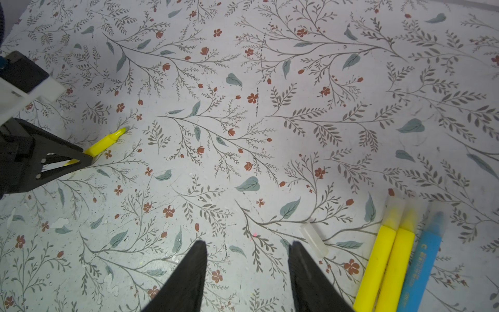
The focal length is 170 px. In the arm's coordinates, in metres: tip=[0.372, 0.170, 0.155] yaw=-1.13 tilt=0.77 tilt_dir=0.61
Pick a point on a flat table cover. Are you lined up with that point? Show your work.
Flat table cover: pixel (270, 151)
Where the gripper would land if lowered vertically: (265, 227)
Offset right in the picture ≈ 0.009 m
Offset up in the picture ≈ 0.096 m
Picture right, in the arm's axes = (cos(yaw), sin(yaw)) = (cos(-1.13), sin(-1.13)) = (0.427, -0.904)
Picture up, in the arm's axes = (-sin(yaw), cos(yaw)) = (0.904, 0.427)
Move = offset right × picture right + offset up × picture up = 0.009 × (0.427, -0.904) + 0.096 × (0.904, 0.427) = (0.091, 0.033) m
Target = tip + move = (0.372, 0.170) + (0.091, 0.033) = (0.463, 0.203) m
Length of the move = √(0.091² + 0.033²) = 0.097 m
Lined up (within 0.02 m)? 0.097 ≥ 0.02, so no
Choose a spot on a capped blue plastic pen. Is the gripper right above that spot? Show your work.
Capped blue plastic pen: pixel (422, 265)
Where the gripper would land if lowered vertically: (265, 227)
Offset right in the picture ≈ 0.167 m
Offset up in the picture ≈ -0.030 m
Picture right, in the arm's axes = (cos(yaw), sin(yaw)) = (cos(-1.13), sin(-1.13)) = (0.427, -0.904)
Picture up, in the arm's axes = (-sin(yaw), cos(yaw)) = (0.904, 0.427)
Move = offset right × picture right + offset up × picture up = 0.167 × (0.427, -0.904) + (-0.030) × (0.904, 0.427) = (0.044, -0.164) m
Target = tip + move = (0.372, 0.170) + (0.044, -0.164) = (0.416, 0.006) m
Length of the move = √(0.044² + (-0.164)²) = 0.170 m
Lined up (within 0.02 m)? 0.170 ≥ 0.02, so no
